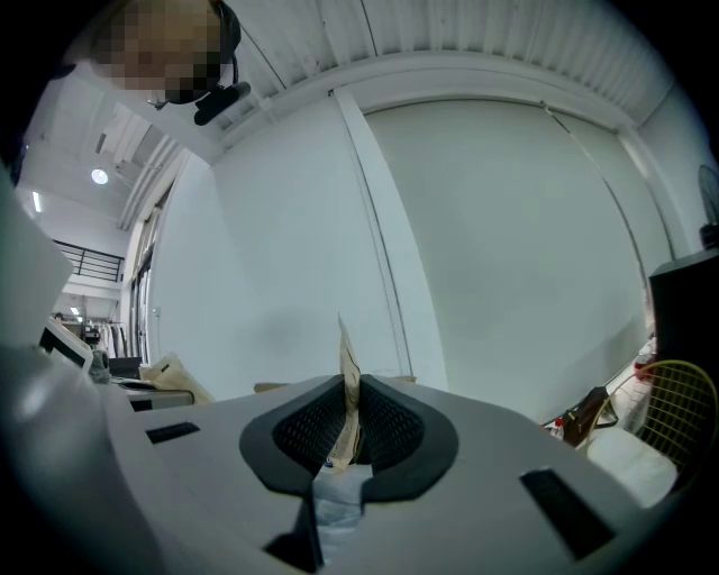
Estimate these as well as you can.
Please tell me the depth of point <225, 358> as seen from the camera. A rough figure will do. 26 in
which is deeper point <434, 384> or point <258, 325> Point <258, 325>
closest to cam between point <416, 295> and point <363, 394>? Point <363, 394>
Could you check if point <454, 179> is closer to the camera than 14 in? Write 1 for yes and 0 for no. 0
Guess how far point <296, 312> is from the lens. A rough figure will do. 23 in
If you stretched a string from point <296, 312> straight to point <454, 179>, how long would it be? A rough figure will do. 36 in
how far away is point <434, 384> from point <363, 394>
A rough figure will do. 17 in
